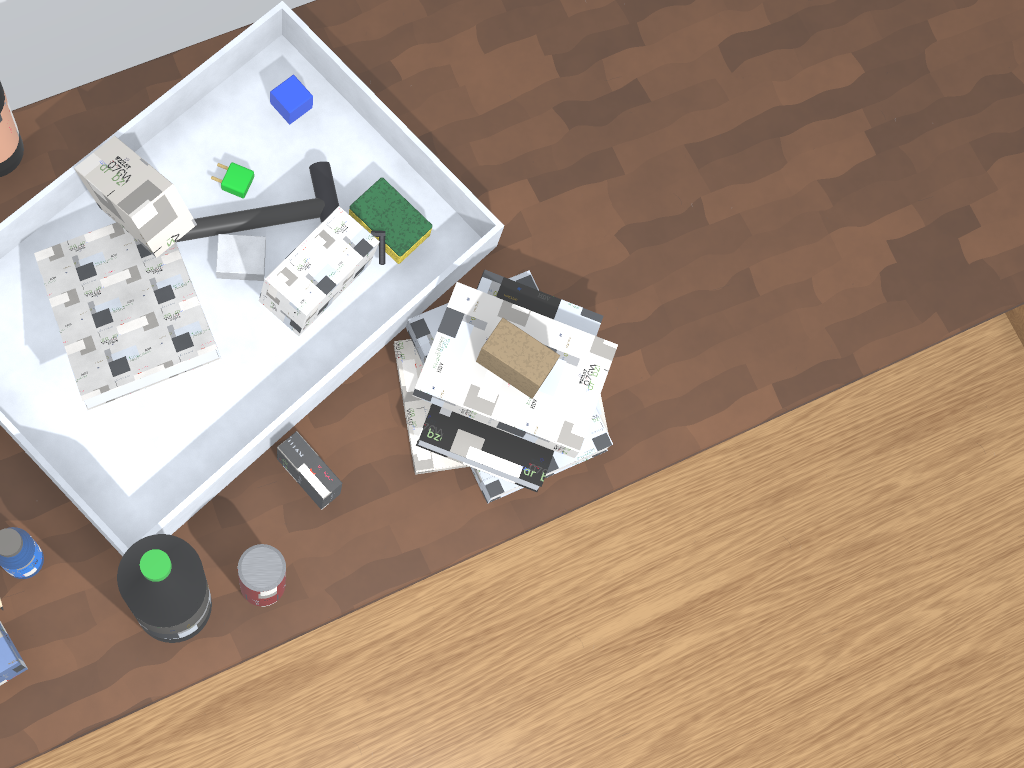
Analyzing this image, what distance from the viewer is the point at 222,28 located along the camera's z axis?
2.682 metres

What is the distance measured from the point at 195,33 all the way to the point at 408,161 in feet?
2.343

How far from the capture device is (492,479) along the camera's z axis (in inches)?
78.01

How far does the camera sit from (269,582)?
6.003 feet

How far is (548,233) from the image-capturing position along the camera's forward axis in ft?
6.972

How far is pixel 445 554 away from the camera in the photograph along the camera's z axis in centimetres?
200.0

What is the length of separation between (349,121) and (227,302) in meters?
0.288

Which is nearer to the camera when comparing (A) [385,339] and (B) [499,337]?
(B) [499,337]

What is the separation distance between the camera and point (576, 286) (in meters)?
2.112

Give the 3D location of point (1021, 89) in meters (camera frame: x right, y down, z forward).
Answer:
(0.698, -0.404, 2.274)

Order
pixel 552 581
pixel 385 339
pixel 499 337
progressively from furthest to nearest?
pixel 552 581 → pixel 385 339 → pixel 499 337

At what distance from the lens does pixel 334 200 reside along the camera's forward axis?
6.786 feet

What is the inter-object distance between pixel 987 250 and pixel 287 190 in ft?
3.030

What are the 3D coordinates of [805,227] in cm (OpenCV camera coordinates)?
(38.5, -20.5, 217.6)

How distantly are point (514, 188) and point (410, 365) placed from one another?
27.8cm

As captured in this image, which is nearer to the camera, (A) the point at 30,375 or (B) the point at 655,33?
(A) the point at 30,375

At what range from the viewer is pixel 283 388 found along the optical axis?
79.62 inches
